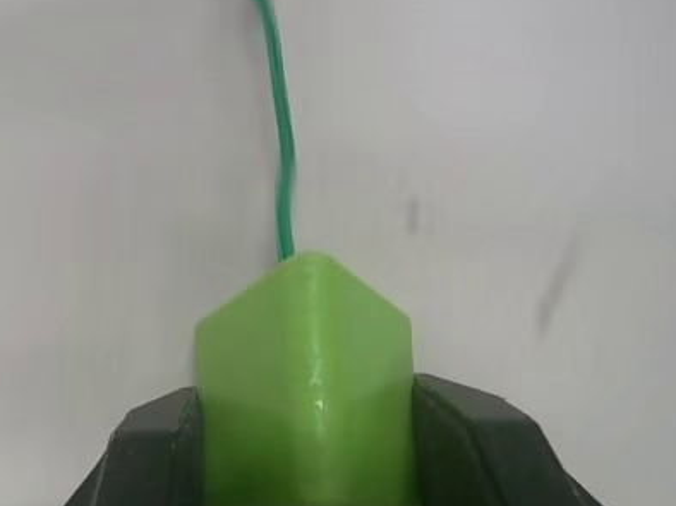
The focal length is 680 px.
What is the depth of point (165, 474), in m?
0.070
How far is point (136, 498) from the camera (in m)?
0.067
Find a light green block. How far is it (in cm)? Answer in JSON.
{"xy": [306, 403], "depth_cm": 8.0}
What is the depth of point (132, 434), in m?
0.075
